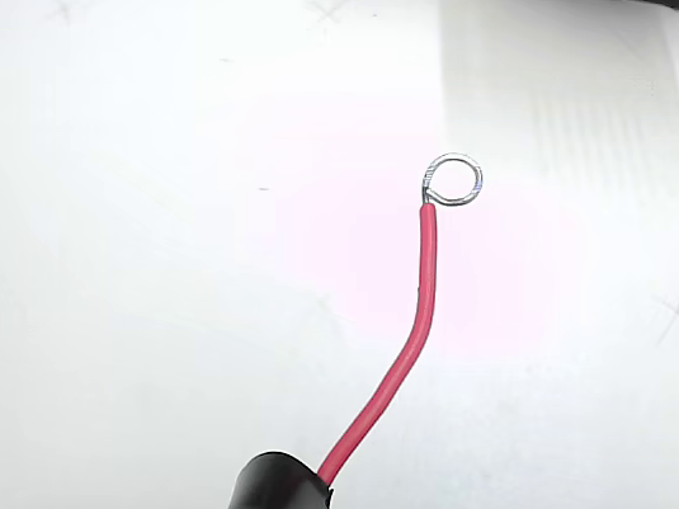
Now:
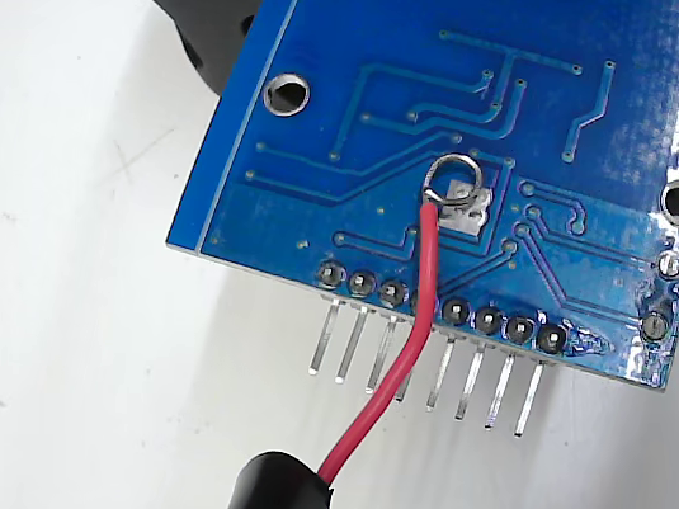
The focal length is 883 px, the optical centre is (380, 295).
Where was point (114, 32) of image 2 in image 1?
out of view
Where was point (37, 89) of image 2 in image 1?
out of view
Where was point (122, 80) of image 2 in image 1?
out of view
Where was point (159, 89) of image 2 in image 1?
out of view
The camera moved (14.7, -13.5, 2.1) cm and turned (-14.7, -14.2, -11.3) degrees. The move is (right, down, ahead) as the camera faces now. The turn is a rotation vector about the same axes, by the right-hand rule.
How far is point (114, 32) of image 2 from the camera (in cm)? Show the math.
Same point in image 1: out of view, so can't triangulate
Depth: about 25.3 cm
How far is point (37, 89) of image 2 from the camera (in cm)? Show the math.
Same point in image 1: out of view, so can't triangulate
Depth: about 25.3 cm
